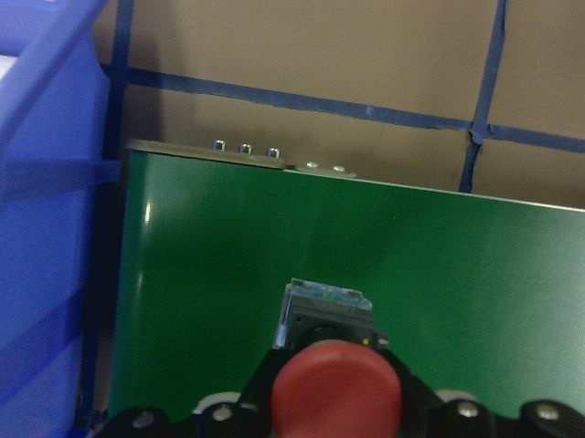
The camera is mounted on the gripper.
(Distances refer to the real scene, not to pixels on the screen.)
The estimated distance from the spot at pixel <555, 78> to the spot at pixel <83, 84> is 29.4 cm.
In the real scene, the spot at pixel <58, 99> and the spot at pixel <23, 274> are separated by 8.4 cm, point to point.
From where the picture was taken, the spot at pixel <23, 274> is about 19.4 cm away.
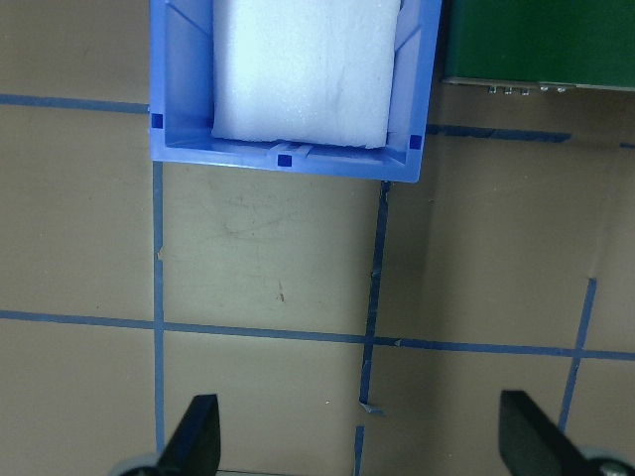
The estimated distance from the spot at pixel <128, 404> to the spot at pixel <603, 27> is 61.1 cm.
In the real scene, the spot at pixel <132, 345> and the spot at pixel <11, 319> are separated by 13.7 cm, point to point.
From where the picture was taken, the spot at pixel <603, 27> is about 37.8 cm away.
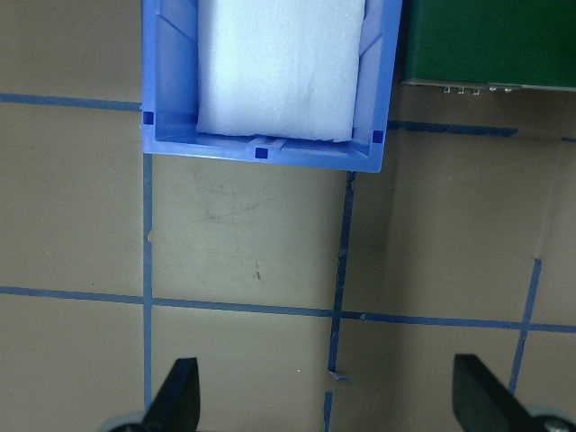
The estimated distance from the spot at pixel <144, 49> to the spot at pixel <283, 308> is 33.0 cm.
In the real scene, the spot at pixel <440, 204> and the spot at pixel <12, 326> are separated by 55.3 cm, point to point.
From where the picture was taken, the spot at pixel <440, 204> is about 48.7 cm away.
